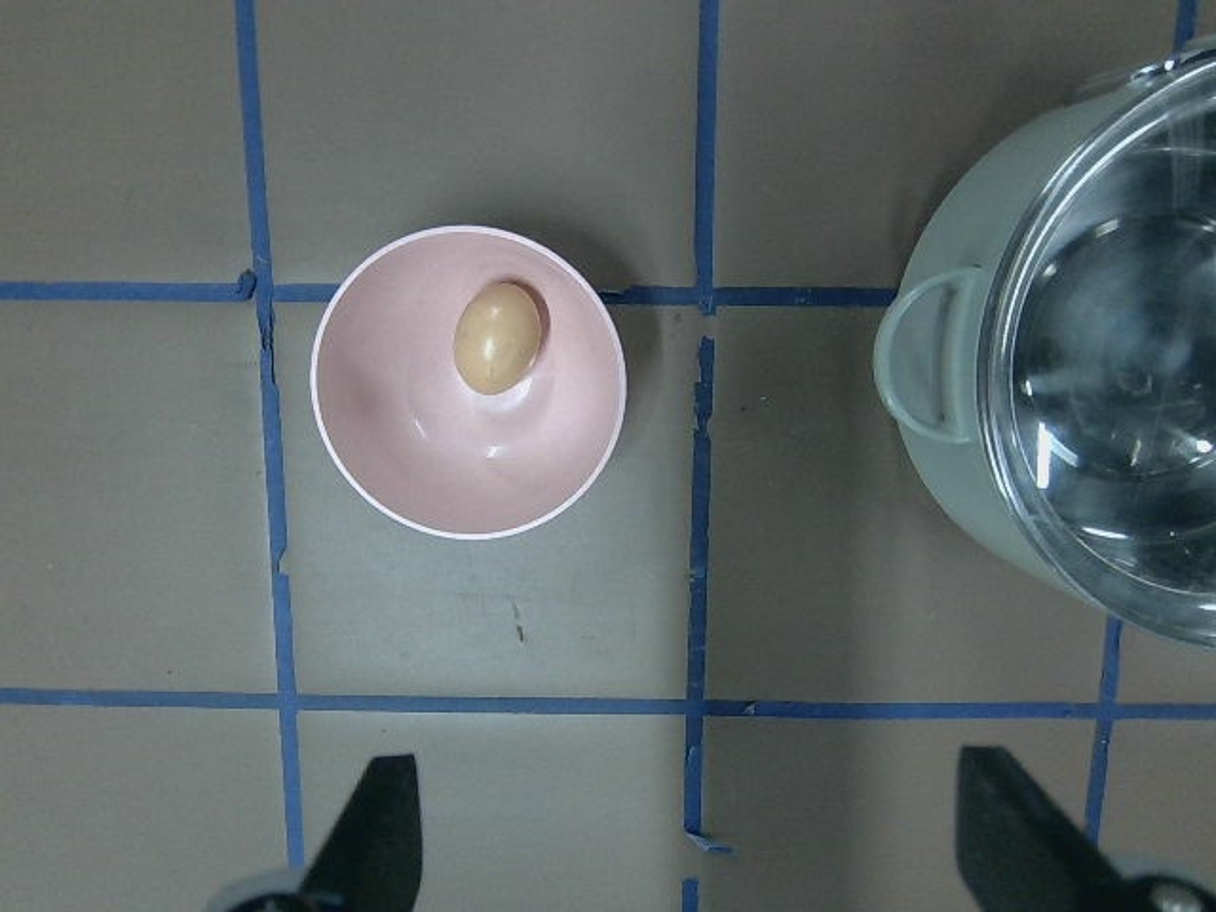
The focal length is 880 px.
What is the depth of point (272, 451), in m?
0.490
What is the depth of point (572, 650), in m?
0.509
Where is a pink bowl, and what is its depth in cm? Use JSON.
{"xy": [453, 460], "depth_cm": 47.4}
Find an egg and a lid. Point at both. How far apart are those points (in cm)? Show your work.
Egg: at (496, 346), depth: about 44.2 cm
Lid: at (1099, 331), depth: about 43.4 cm
Gap across the image: about 29.9 cm
Depth gap = 44.2 - 43.4 = 0.8 cm
Distance = sqrt(gap across the image^2 + depth gap^2) = sqrt(29.9^2 + 0.8^2) = 29.9 cm
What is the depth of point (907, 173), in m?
0.461
